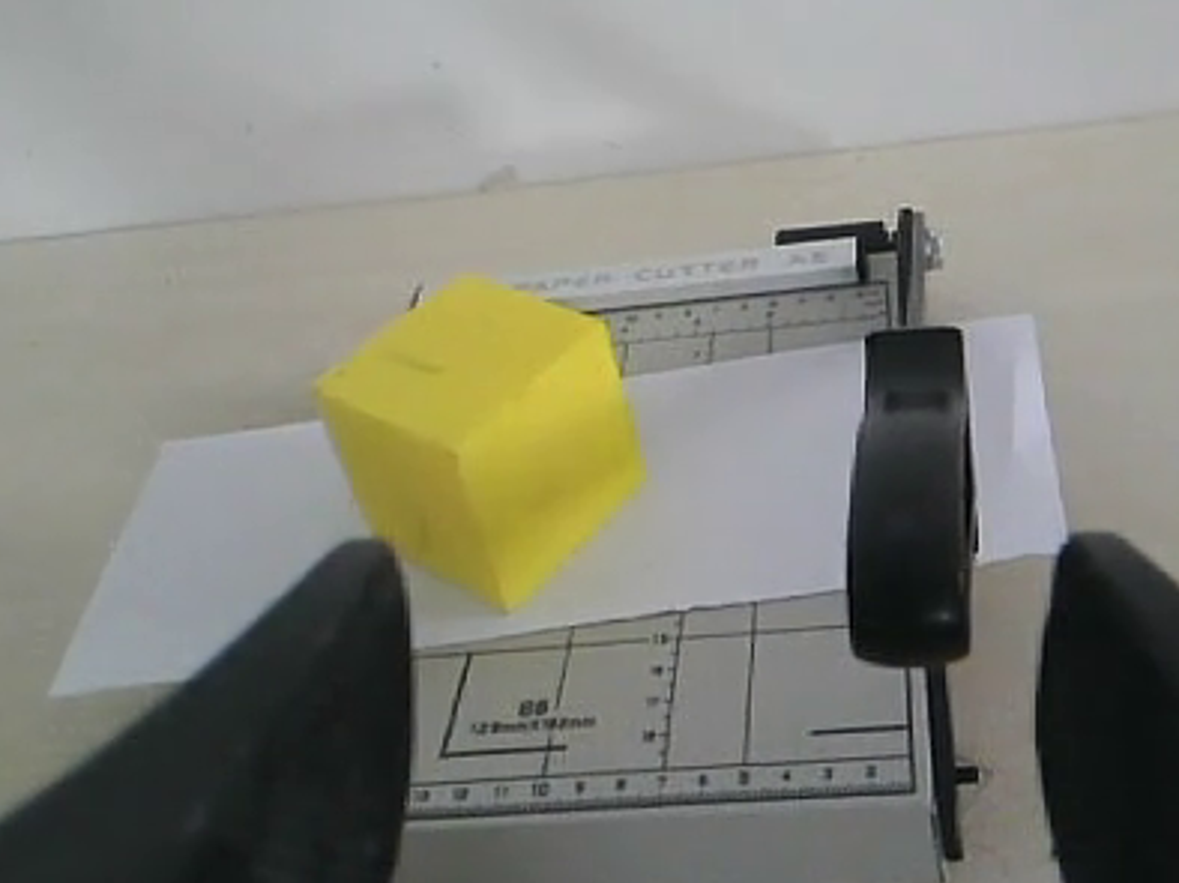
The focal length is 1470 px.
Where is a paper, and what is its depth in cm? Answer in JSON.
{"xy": [740, 519], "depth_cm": 42.3}
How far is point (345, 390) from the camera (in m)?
0.41
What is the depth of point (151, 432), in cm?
57.7
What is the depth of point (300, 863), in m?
0.09
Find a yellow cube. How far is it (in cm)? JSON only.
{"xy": [480, 426], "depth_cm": 38.3}
